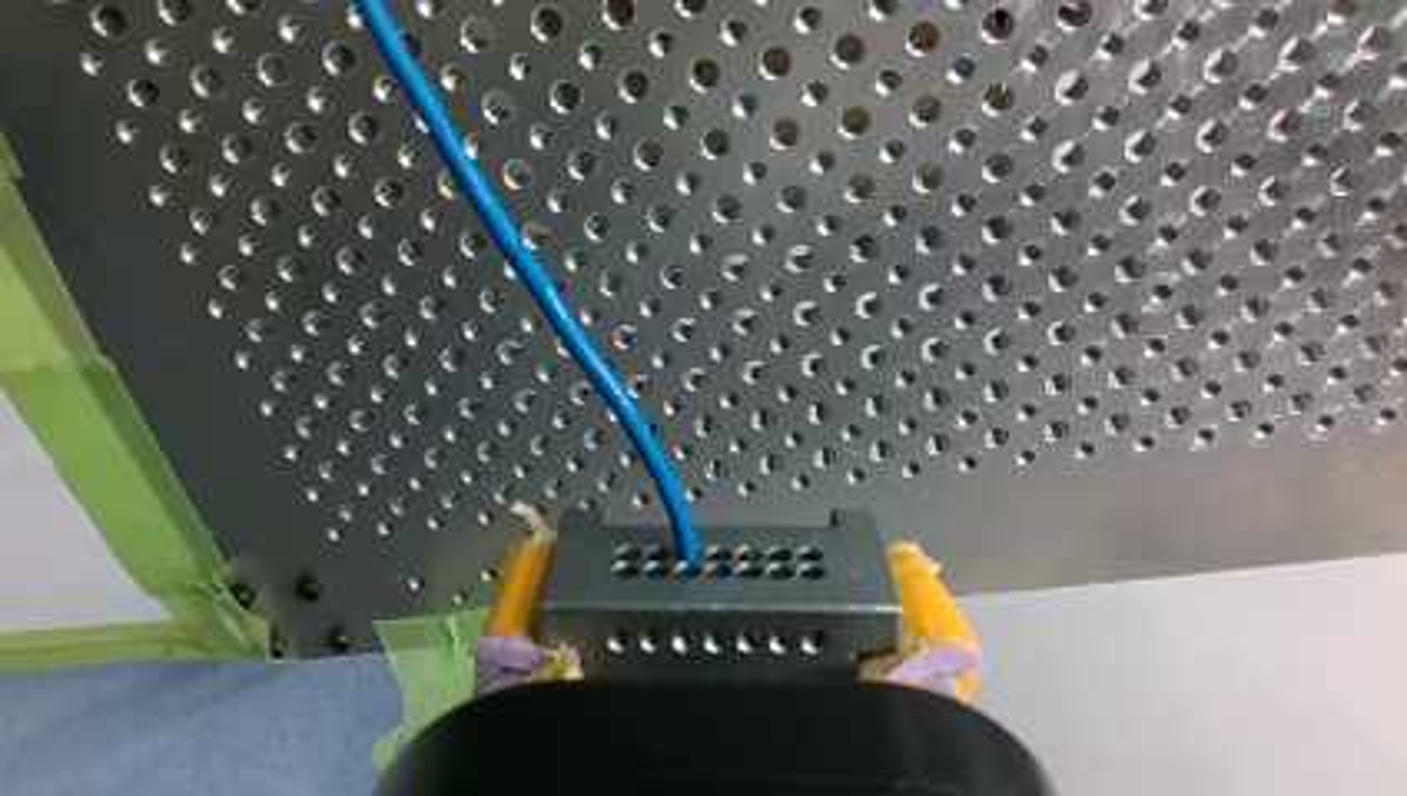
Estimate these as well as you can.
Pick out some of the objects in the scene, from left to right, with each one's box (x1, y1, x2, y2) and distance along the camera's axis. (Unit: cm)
green tape: [0, 136, 269, 670]; 35.8 cm
green tape: [372, 607, 488, 769]; 42.9 cm

